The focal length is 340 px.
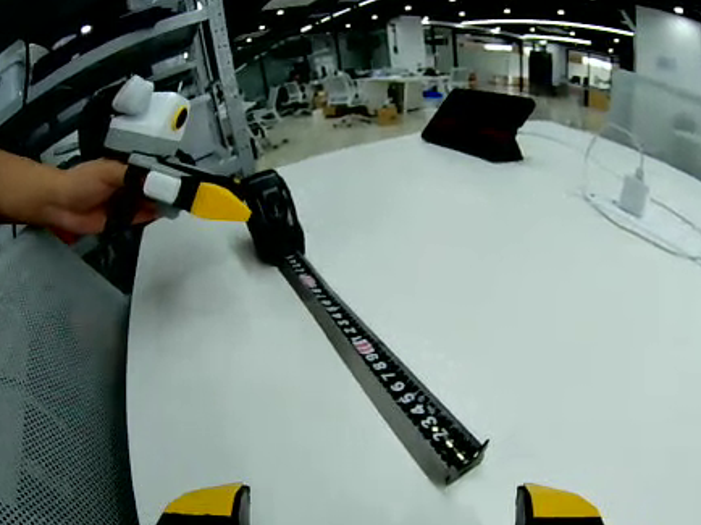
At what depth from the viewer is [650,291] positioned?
21.8cm

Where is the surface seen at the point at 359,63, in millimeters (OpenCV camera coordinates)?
(71, -3705, 5564)

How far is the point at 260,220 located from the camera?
32.8 centimetres

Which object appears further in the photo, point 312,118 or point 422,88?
point 312,118

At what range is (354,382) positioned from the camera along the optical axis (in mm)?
201

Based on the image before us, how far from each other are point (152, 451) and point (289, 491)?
0.340ft

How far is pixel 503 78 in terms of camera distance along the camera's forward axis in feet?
16.138

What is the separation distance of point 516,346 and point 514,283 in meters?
0.069

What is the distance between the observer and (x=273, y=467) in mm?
158

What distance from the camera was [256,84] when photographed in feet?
17.076

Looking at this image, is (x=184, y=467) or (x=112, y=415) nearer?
(x=184, y=467)

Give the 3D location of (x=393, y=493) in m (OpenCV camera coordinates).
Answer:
(0.019, 0.111, 0.137)

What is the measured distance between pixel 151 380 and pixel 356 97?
489.9 cm

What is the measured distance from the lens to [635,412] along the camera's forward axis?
0.138 metres

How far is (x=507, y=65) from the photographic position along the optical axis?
483.4 centimetres

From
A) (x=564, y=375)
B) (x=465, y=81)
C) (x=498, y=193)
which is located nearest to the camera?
(x=564, y=375)

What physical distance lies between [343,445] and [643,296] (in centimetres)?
27.5

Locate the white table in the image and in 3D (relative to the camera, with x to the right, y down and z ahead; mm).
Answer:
(637, 377), at (189, 68, 157)
